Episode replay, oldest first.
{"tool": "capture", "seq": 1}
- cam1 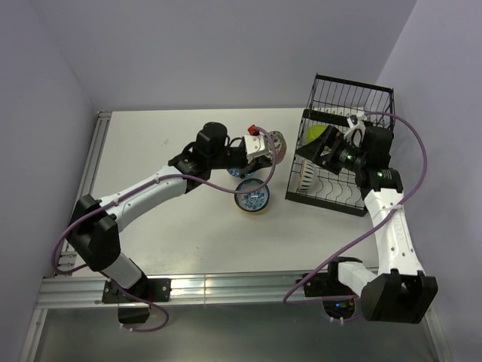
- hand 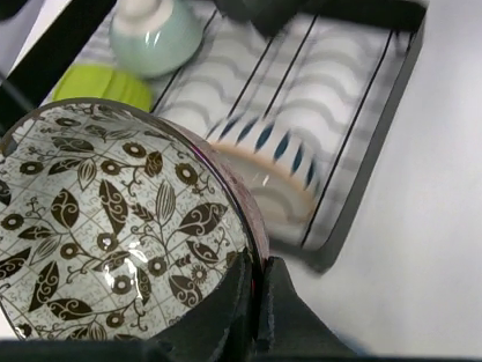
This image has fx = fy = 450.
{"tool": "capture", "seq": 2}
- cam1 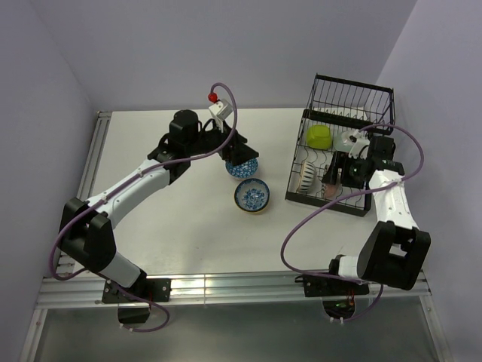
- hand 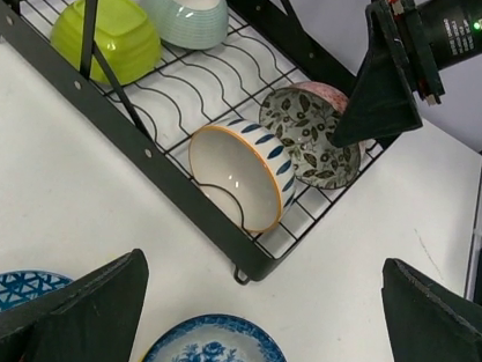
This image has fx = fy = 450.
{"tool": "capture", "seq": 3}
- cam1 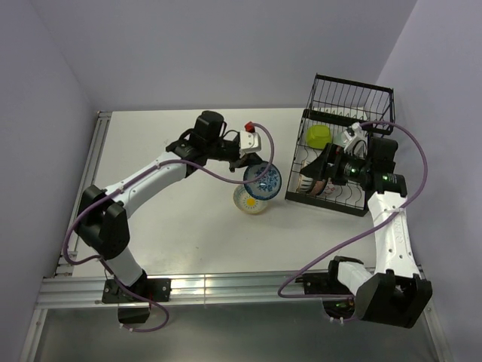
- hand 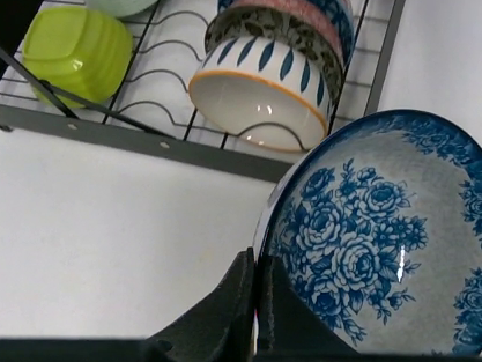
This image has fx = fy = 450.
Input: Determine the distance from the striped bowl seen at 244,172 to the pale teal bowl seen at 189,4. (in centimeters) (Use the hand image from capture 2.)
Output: 22.8
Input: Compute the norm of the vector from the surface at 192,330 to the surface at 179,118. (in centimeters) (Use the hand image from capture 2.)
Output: 25.1
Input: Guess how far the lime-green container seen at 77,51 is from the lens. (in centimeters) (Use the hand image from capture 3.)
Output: 43.3
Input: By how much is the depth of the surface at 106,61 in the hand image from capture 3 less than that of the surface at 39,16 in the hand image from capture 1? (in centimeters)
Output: 24.5
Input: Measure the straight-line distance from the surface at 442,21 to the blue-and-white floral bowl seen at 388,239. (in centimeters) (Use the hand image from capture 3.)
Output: 31.6
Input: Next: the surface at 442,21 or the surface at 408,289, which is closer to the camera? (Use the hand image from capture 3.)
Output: surface at 408,289
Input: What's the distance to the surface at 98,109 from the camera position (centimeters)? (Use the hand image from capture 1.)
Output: 15.2
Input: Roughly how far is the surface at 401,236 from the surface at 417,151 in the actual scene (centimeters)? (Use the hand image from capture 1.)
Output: 9.3
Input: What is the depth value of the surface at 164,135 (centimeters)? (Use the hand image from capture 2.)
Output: 49.7
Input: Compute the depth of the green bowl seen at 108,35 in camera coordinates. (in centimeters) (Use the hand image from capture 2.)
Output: 47.0
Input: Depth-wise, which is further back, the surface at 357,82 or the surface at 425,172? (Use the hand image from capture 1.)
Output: surface at 357,82
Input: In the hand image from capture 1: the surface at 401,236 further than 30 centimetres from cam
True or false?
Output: True
